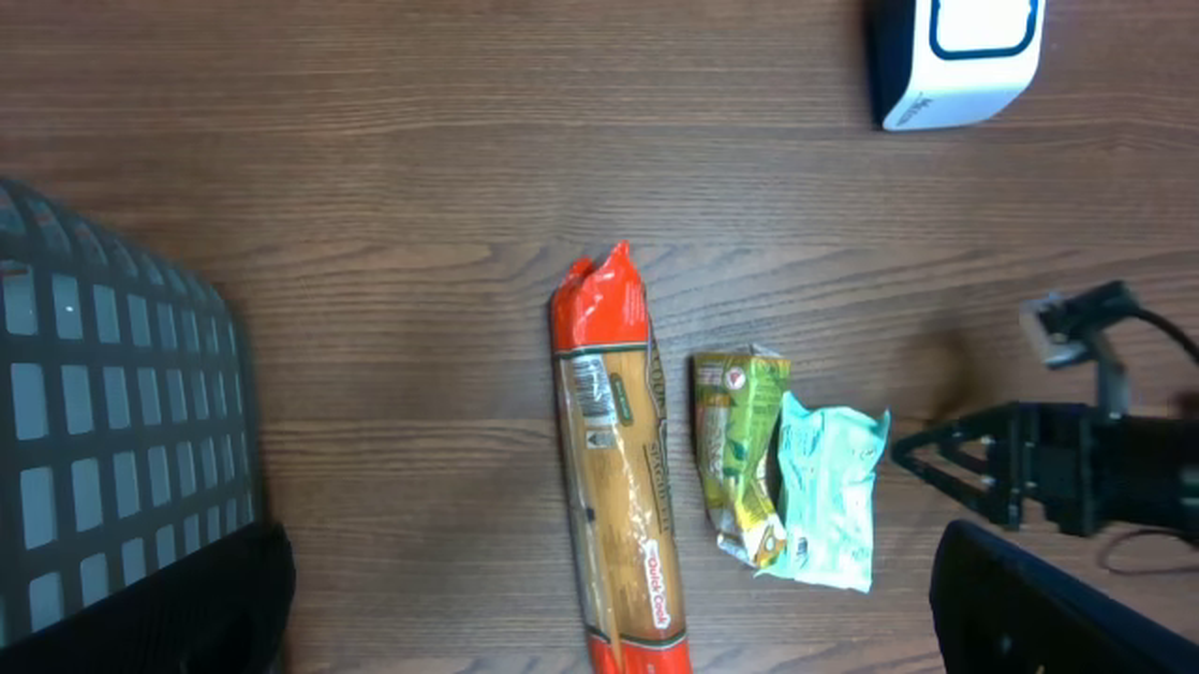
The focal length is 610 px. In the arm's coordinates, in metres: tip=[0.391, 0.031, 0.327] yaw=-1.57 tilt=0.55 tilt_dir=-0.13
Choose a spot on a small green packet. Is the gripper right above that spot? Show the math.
Small green packet: pixel (742, 377)
Where the gripper would land: (565, 433)
Gap right in the image ~ 0.108 m
Gap up in the image ~ 0.037 m
Image right, in the arm's axes = (cos(yaw), sin(yaw)) = (cos(-1.57), sin(-1.57)) = (0.001, -1.000)
Image up, in the arm's axes = (-sin(yaw), cos(yaw)) = (1.000, 0.001)
Move = gap right * image right + gap up * image up = 0.108 * (0.001, -1.000) + 0.037 * (1.000, 0.001) = (0.037, -0.108) m
New position = tip + move = (0.391, 0.031) + (0.037, -0.108) = (0.428, -0.077) m
Length of the move = sqrt(0.037**2 + (-0.108)**2) = 0.114 m
Lined up (within 0.02 m)? 0.114 >= 0.02, so no
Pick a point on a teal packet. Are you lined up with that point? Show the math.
Teal packet: pixel (830, 439)
Where the gripper would land: (565, 433)
Gap right in the image ~ 0.178 m
Gap up in the image ~ -0.003 m
Image right, in the arm's axes = (cos(yaw), sin(yaw)) = (cos(-1.57), sin(-1.57)) = (0.001, -1.000)
Image up, in the arm's axes = (-sin(yaw), cos(yaw)) = (1.000, 0.001)
Move = gap right * image right + gap up * image up = 0.178 * (0.001, -1.000) + (-0.003) * (1.000, 0.001) = (-0.003, -0.178) m
New position = tip + move = (0.391, 0.031) + (-0.003, -0.178) = (0.388, -0.147) m
Length of the move = sqrt((-0.003)**2 + (-0.178)**2) = 0.178 m
Lined up (within 0.02 m)? 0.178 >= 0.02, so no
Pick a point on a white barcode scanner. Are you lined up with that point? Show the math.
White barcode scanner: pixel (956, 47)
Where the gripper would land: (565, 433)
Gap right in the image ~ 0.250 m
Gap up in the image ~ 0.254 m
Image right, in the arm's axes = (cos(yaw), sin(yaw)) = (cos(-1.57), sin(-1.57)) = (0.001, -1.000)
Image up, in the arm's axes = (-sin(yaw), cos(yaw)) = (1.000, 0.001)
Move = gap right * image right + gap up * image up = 0.250 * (0.001, -1.000) + 0.254 * (1.000, 0.001) = (0.254, -0.250) m
New position = tip + move = (0.391, 0.031) + (0.254, -0.250) = (0.645, -0.219) m
Length of the move = sqrt(0.254**2 + (-0.250)**2) = 0.356 m
Lined up (within 0.02 m)? 0.356 >= 0.02, so no
